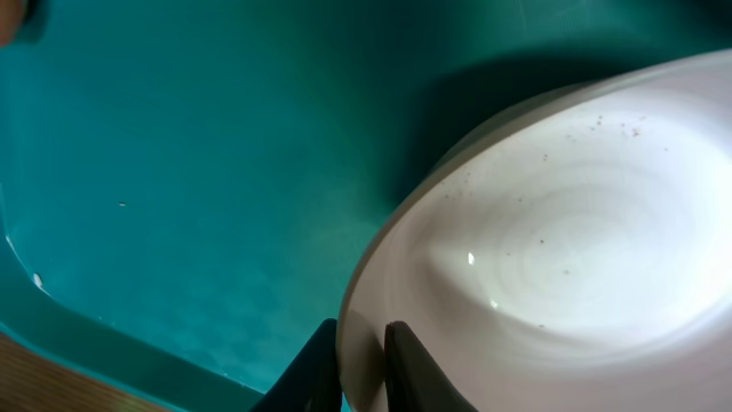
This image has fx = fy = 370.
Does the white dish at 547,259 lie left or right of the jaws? It's right for the white dish at 547,259.
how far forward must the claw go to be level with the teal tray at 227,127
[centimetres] The teal tray at 227,127: 3.9 centimetres.
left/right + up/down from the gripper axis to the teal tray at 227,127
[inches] Go 1.6 inches left and 1.8 inches up.
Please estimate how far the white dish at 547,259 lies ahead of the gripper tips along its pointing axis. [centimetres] Something like 2.1 centimetres.
